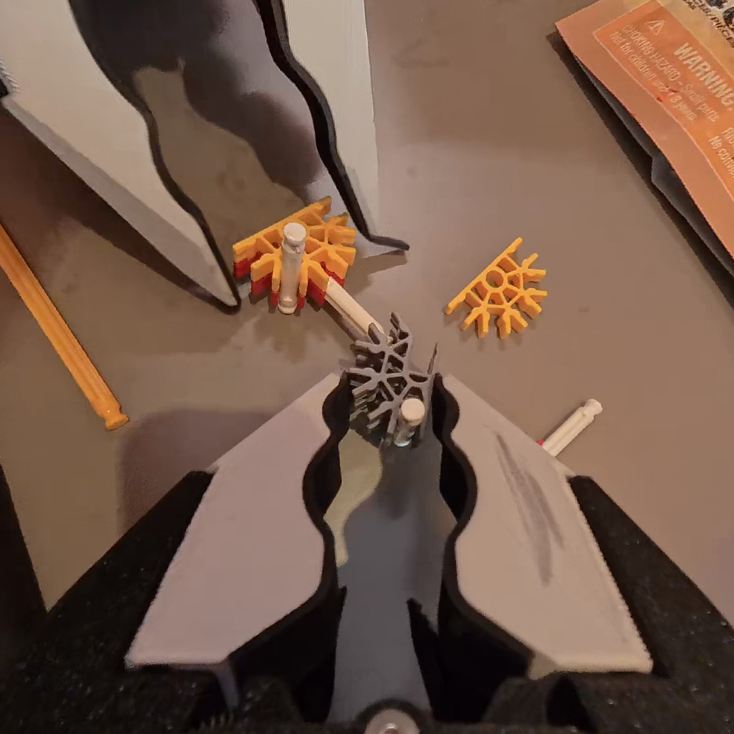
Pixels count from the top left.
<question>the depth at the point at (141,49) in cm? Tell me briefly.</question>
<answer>Looks like 18.5 cm.</answer>
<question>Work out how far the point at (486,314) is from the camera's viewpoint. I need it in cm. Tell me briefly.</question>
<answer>16.2 cm or so.</answer>
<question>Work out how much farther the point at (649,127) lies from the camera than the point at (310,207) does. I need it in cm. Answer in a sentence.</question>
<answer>The point at (649,127) is 2.8 cm farther back.</answer>
